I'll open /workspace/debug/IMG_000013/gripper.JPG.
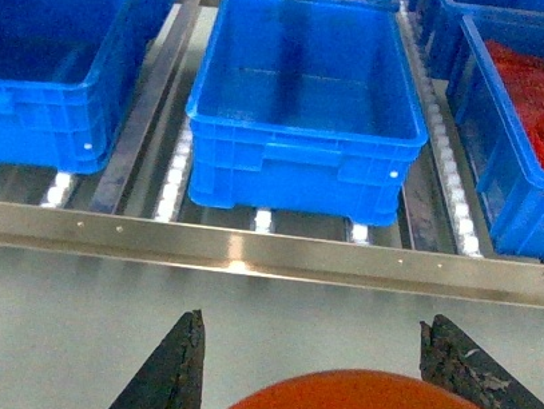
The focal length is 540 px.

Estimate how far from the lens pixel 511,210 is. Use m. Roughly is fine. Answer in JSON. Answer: {"estimate_m": 0.78}
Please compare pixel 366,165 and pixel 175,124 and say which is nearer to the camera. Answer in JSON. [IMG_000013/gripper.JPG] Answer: {"estimate": "pixel 366,165"}
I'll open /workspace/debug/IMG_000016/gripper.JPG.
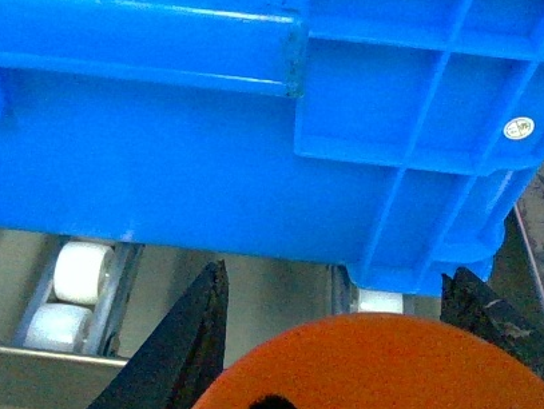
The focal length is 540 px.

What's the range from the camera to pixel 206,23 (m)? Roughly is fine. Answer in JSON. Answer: {"estimate_m": 0.14}
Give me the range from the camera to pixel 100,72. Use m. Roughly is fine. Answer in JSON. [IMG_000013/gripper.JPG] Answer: {"estimate_m": 0.77}
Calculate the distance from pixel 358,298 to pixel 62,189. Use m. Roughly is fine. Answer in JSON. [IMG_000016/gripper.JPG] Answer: {"estimate_m": 0.14}
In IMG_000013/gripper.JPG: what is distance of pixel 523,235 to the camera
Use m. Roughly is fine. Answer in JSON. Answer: {"estimate_m": 0.79}
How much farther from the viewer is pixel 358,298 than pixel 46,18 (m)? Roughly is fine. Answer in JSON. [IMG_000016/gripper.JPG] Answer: {"estimate_m": 0.11}
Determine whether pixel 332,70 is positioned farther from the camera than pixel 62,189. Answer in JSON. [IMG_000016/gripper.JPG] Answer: {"estimate": false}
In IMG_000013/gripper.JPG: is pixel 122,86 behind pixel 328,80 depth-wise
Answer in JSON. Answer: {"estimate": false}
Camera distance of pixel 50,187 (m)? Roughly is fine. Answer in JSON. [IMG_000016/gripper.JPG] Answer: {"estimate_m": 0.22}
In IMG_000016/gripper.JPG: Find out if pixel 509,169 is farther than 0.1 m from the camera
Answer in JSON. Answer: {"estimate": true}
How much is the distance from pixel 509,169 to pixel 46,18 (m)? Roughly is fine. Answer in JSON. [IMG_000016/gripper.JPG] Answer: {"estimate_m": 0.16}
